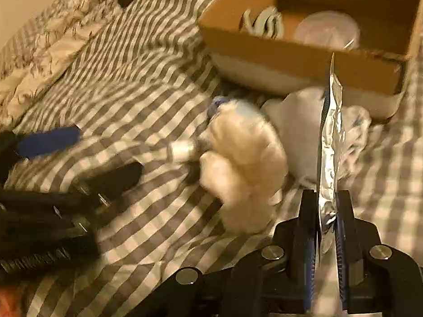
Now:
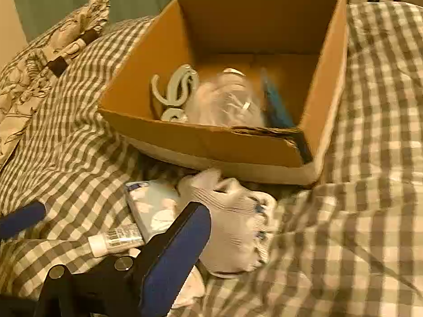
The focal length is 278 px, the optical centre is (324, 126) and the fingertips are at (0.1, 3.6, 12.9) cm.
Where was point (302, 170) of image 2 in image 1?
[388, 101]
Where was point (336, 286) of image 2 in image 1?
[419, 189]
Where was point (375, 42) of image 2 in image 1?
out of view
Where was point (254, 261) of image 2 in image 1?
[342, 171]
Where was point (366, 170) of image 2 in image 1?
out of view
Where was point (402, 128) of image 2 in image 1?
out of view
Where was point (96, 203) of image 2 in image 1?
[178, 112]
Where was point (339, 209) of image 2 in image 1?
[417, 135]
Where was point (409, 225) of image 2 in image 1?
out of view
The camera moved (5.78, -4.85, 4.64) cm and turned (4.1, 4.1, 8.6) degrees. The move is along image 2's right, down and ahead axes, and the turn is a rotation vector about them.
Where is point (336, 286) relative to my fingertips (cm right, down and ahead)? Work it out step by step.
Same point in image 1: (419, 189)
Lens distortion: too large to triangulate
Estimated depth ≈ 15.3 cm
Right of the camera ≈ 0.7 cm
Down from the camera ≈ 10.1 cm
From the fingertips = (right, down, depth) - fingertips = (0.7, 10.1, 15.3) - (0.1, 3.6, 12.9) = (0.6, 6.5, 2.4) cm
Would closing now pinch that exact spot? no
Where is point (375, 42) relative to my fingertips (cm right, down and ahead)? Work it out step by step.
Same point in image 1: out of view, so can't triangulate
Estimated depth ≈ 31.7 cm
Right of the camera ≈ 6.1 cm
Down from the camera ≈ -10.0 cm
From the fingertips = (right, down, depth) - fingertips = (6.1, -10.0, 31.7) - (0.1, 3.6, 12.9) = (6.0, -13.6, 18.8) cm
Would closing now pinch that exact spot? no
